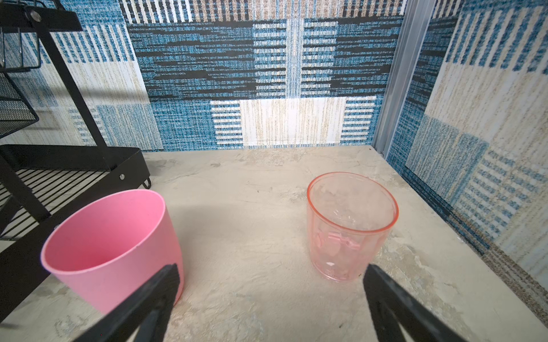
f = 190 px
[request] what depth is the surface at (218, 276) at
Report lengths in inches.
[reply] 8.7 inches
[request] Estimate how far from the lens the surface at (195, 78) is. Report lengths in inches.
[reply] 17.0 inches
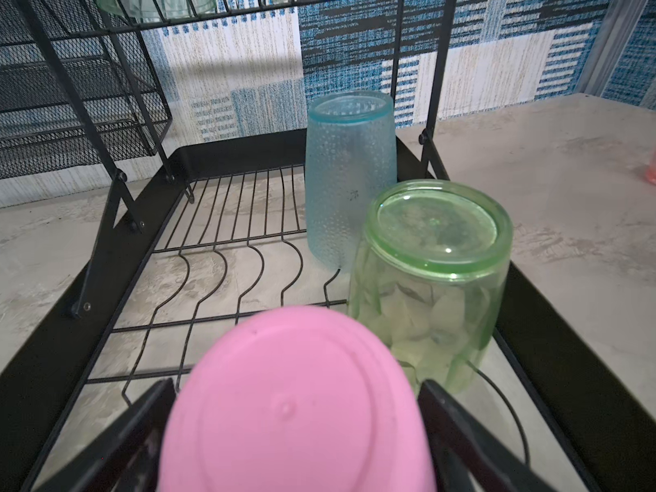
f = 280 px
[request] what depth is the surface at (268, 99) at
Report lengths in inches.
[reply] 18.5 inches
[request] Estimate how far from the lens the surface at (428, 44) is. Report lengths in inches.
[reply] 19.6 inches
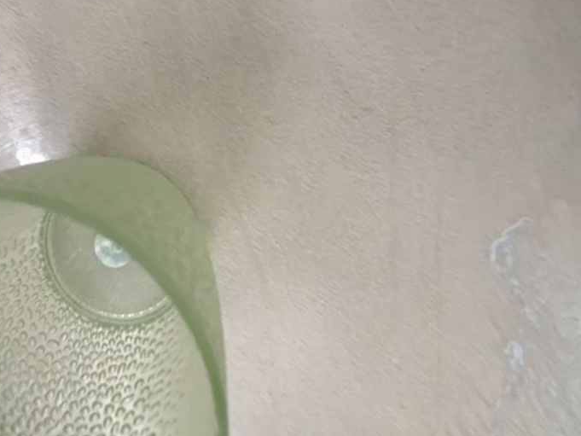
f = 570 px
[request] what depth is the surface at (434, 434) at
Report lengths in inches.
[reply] 8.3 inches
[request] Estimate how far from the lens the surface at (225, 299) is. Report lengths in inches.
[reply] 7.6 inches
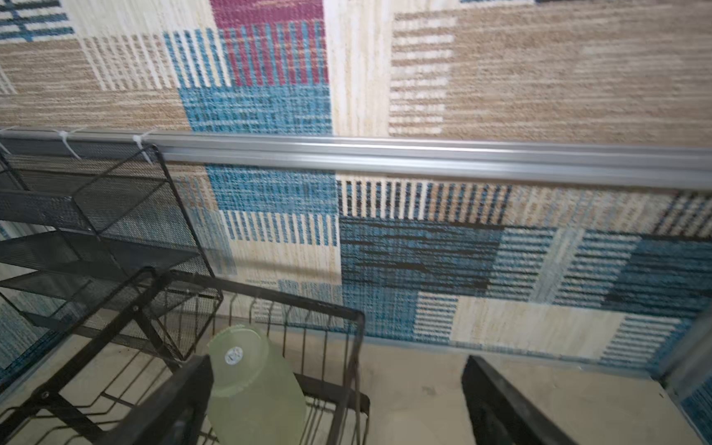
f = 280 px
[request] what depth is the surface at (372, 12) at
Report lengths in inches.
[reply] 11.7 inches
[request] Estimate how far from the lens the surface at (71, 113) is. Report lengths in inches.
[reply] 15.7 inches
